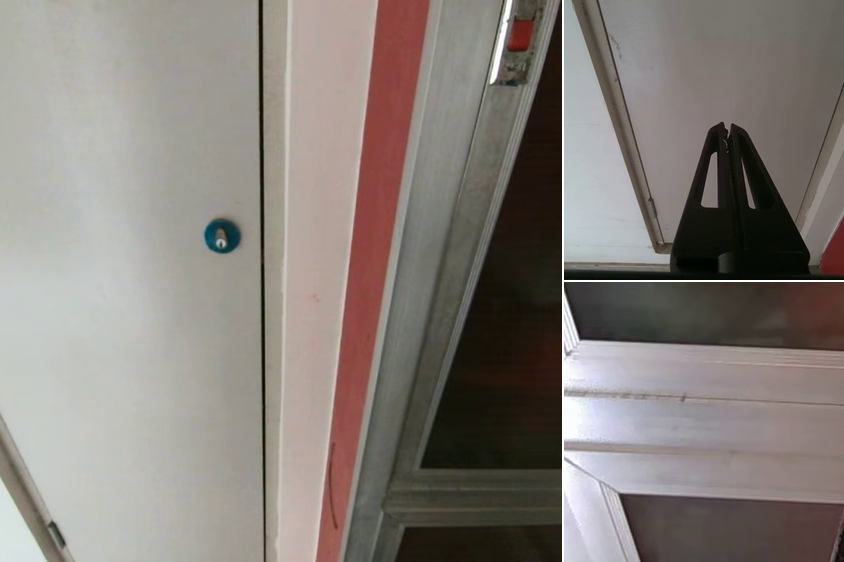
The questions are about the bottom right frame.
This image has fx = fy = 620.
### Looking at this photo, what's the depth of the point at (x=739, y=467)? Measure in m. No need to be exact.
0.42 m

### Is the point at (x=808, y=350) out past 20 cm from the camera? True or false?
True

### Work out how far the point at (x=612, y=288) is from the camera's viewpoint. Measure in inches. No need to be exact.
14 in

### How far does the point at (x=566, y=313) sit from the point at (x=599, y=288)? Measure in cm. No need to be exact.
3 cm

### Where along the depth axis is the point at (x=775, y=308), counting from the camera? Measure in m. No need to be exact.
0.35 m

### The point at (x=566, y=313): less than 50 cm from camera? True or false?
True

